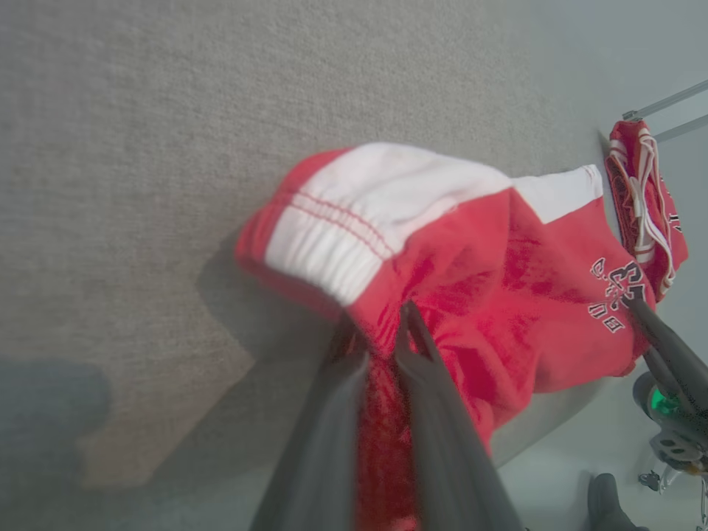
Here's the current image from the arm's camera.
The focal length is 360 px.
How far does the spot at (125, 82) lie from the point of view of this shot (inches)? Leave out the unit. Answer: 4.3
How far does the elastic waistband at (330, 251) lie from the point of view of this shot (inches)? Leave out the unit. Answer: 3.2
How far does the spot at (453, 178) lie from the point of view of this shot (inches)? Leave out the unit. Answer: 4.4
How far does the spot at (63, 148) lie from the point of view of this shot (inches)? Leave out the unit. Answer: 3.9
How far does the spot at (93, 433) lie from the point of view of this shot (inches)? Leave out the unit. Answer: 3.7
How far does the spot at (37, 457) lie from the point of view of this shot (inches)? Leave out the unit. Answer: 3.4
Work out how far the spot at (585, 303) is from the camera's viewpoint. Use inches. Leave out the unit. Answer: 8.1
